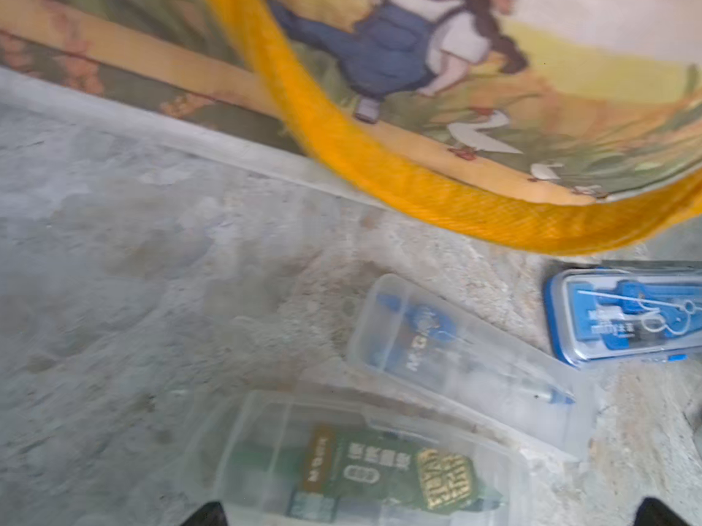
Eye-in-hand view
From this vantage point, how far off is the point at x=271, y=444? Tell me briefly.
6.4 inches or so.

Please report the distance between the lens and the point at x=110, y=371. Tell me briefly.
Somewhere near 6.7 inches.

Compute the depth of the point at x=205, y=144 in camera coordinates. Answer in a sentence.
The camera is 7.7 inches from the point at x=205, y=144.

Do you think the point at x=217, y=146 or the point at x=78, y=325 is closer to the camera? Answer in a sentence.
The point at x=78, y=325 is the nearer one.

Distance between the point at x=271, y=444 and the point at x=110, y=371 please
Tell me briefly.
Best guess: 2.5 inches.

